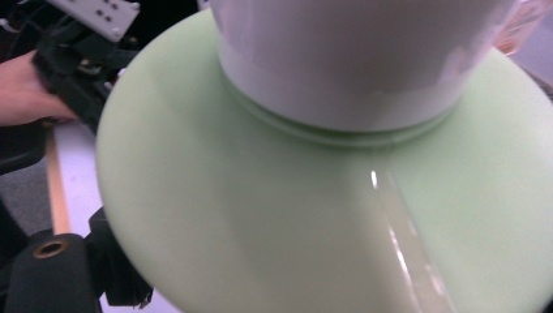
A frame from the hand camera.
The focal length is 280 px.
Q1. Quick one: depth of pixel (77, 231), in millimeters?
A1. Approx. 251 millimeters

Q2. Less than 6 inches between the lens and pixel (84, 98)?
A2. Nope

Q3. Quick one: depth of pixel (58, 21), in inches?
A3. Approx. 9.4 inches

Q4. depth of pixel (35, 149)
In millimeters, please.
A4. Approx. 301 millimeters

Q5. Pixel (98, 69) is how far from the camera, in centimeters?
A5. Approx. 26.7 centimeters

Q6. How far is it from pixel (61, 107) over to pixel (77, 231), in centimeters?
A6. Approx. 11.6 centimeters

